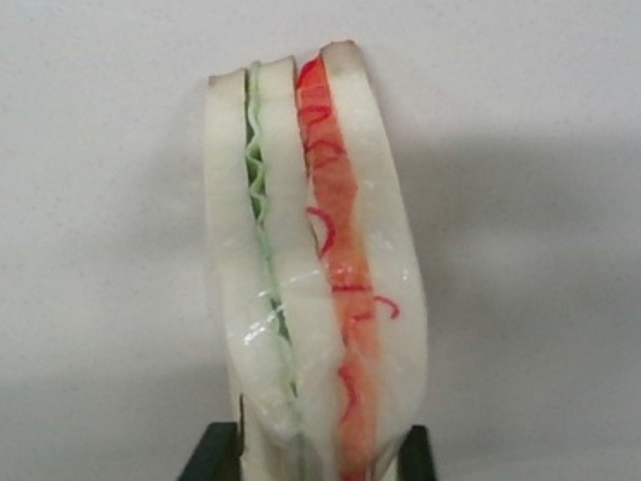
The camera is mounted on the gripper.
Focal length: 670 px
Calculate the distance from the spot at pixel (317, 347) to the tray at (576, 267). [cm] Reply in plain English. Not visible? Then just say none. none
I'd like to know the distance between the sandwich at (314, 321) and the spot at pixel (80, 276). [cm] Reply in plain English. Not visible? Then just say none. Roughly 10.5 centimeters.
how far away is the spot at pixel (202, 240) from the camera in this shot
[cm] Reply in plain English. Looks like 22.1 centimeters.
